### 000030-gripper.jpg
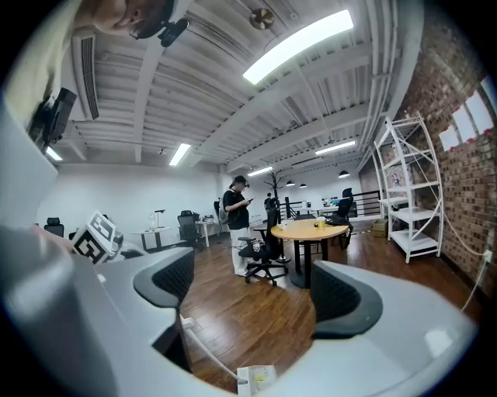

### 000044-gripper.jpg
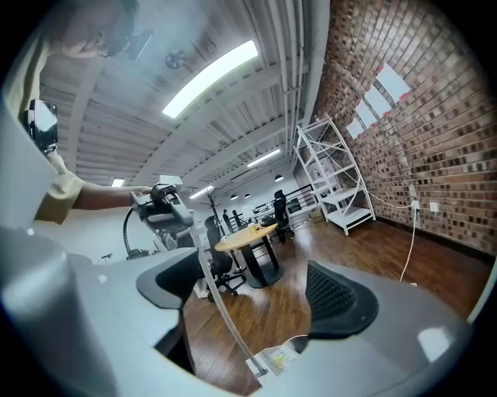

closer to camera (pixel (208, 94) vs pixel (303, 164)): pixel (208, 94)
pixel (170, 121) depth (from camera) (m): 1.6
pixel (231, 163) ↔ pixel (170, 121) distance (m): 2.9
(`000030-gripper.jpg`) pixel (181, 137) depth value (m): 2.5
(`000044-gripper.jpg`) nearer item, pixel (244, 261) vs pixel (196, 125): pixel (196, 125)
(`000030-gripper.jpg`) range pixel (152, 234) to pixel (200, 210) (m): 1.7
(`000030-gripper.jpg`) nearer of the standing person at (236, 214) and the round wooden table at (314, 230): round wooden table
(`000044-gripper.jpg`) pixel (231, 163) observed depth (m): 4.5
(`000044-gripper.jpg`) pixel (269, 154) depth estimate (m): 3.6
